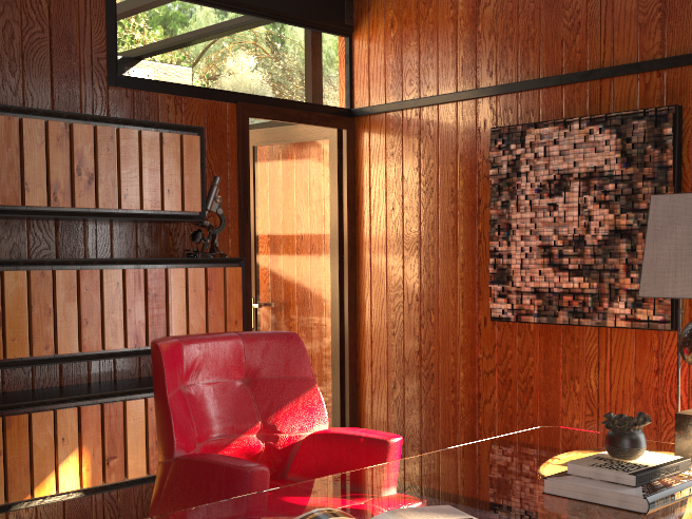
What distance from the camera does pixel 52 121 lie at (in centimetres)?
350

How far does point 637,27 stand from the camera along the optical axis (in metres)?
3.73

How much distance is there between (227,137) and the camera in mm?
4404

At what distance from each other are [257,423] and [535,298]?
1.49 meters

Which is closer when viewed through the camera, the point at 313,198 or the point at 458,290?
the point at 458,290

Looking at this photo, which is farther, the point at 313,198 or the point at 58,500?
the point at 313,198

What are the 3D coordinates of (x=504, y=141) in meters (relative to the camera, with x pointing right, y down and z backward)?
(0.71, -0.52, -4.15)

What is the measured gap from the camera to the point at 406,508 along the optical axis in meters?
2.00

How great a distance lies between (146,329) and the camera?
3778 mm

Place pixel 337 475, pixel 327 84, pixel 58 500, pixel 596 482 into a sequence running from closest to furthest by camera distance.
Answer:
pixel 596 482 < pixel 337 475 < pixel 58 500 < pixel 327 84

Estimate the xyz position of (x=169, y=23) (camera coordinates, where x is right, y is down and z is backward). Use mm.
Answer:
(-771, -1031, -4231)

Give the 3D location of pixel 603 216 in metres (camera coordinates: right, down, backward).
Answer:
(1.05, -0.17, -3.76)

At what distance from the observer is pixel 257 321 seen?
5320 millimetres

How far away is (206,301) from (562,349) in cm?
154

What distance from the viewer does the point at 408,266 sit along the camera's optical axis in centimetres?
467

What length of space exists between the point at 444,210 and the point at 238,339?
167cm

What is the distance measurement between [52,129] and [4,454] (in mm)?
1180

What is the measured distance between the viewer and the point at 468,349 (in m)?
4.38

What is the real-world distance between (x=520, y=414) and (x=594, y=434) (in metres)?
1.25

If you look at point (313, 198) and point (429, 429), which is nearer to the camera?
point (429, 429)

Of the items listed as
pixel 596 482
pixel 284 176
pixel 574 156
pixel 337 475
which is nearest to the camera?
pixel 596 482

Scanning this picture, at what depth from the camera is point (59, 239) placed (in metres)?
3.85

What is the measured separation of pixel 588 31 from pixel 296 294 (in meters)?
2.12
